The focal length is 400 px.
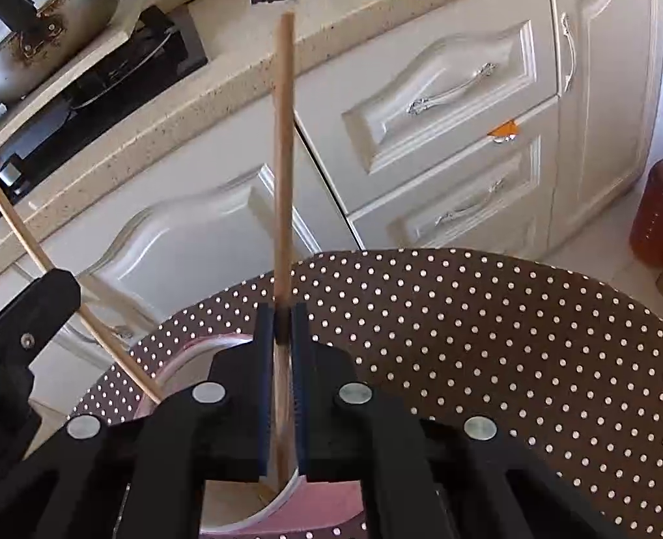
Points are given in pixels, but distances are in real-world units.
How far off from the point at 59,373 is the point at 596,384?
778 millimetres

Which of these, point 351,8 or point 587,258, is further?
point 587,258

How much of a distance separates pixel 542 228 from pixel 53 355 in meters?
0.994

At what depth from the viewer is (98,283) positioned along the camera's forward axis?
1.580ft

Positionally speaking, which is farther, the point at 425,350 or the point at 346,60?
the point at 346,60

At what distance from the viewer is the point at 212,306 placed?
1.034 ft

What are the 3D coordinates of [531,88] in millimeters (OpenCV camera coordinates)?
(306, -253, 499)

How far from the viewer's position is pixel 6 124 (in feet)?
1.289

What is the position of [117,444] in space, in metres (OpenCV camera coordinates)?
(-0.041, 0.037, 0.068)

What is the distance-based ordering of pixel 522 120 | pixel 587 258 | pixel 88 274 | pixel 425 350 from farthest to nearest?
pixel 587 258 > pixel 522 120 > pixel 88 274 > pixel 425 350

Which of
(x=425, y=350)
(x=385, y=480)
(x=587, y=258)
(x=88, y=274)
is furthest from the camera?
(x=587, y=258)

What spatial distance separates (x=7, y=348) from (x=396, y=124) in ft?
1.519

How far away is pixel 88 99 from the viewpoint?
0.492m

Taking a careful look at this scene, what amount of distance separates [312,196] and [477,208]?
0.309 meters

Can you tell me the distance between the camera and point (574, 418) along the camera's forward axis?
18.2 centimetres

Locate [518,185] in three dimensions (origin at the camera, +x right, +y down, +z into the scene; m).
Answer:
(0.336, -0.137, 0.649)

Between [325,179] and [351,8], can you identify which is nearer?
[351,8]

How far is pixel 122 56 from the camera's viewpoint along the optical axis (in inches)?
19.95

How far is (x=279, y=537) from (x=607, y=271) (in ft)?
3.300

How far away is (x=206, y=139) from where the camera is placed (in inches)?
15.30

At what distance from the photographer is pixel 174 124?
35.6cm

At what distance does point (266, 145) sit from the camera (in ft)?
1.391

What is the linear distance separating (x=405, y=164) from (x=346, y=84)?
15.4cm
